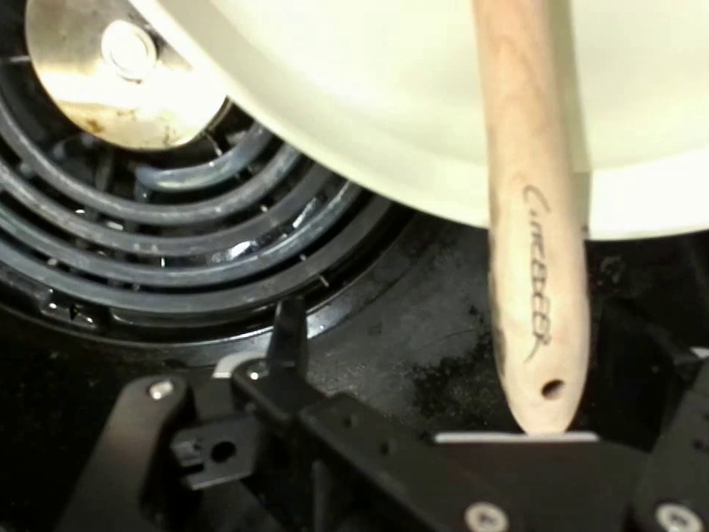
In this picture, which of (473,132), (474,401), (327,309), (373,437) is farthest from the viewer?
(474,401)

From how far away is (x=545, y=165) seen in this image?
4.91 inches

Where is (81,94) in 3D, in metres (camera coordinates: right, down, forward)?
(-0.084, -0.052, 0.167)

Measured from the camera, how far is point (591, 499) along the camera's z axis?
8.3 centimetres

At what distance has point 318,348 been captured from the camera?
0.227 meters

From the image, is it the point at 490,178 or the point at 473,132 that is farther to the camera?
the point at 473,132

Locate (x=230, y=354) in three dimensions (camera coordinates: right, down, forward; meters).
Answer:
(-0.050, 0.036, 0.221)

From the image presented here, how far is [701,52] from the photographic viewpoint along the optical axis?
16.1 cm

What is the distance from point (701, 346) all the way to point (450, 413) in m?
0.117

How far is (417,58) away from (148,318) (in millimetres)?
142

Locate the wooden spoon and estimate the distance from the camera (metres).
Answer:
[533,258], 0.122 metres

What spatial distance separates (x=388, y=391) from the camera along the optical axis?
240 millimetres

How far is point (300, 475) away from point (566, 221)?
80mm

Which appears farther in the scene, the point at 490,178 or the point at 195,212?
the point at 195,212

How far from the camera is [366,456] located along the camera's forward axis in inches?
3.28

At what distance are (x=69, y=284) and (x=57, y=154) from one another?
0.046m

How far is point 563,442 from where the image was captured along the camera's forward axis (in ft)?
0.317

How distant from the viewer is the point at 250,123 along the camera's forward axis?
18.6cm
